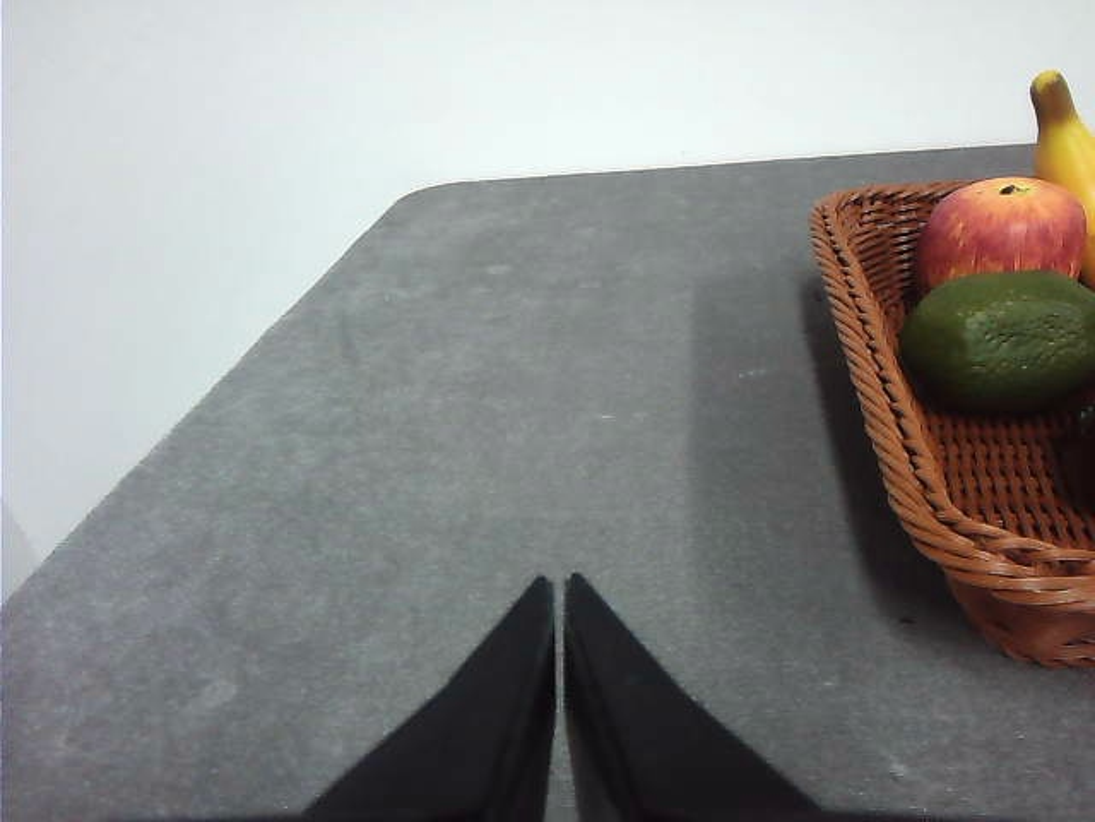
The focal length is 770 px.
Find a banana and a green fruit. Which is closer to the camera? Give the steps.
Banana: at (1066, 144), depth: about 36.3 cm
Green fruit: at (994, 341), depth: about 29.5 cm
Comparison: 29.5 < 36.3
Answer: green fruit
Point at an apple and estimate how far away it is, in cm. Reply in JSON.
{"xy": [1001, 223], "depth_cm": 33.6}
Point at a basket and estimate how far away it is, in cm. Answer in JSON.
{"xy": [976, 487], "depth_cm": 28.8}
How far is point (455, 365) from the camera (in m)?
0.436
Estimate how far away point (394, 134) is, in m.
0.726
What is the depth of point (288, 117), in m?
0.732
